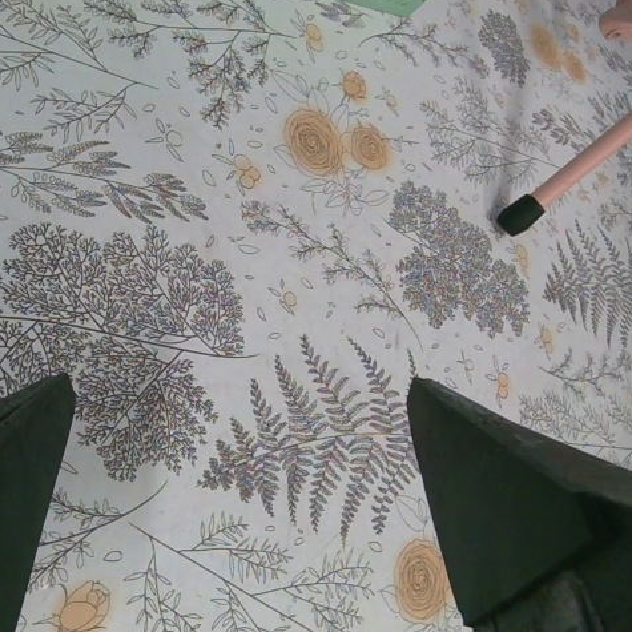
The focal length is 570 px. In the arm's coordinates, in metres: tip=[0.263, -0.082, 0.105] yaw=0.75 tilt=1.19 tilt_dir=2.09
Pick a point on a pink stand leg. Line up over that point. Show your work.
Pink stand leg: at (523, 212)
Where the gripper would land: (118, 418)
Gap right in the picture ≈ 0.253 m
Gap up in the picture ≈ 0.141 m
Picture right, in the arm's axes = (cos(yaw), sin(yaw)) = (cos(0.75), sin(0.75)) = (0.732, 0.682)
Picture up, in the arm's axes = (-sin(yaw), cos(yaw)) = (-0.682, 0.732)
Move = gap right × picture right + gap up × picture up = 0.253 × (0.732, 0.682) + 0.141 × (-0.682, 0.732) = (0.089, 0.276) m
Target = tip + move = (0.263, -0.082) + (0.089, 0.276) = (0.352, 0.194) m
Length of the move = √(0.089² + 0.276²) = 0.290 m
Lined up before the move (within 0.02 m)? 0.290 ≥ 0.02, so no
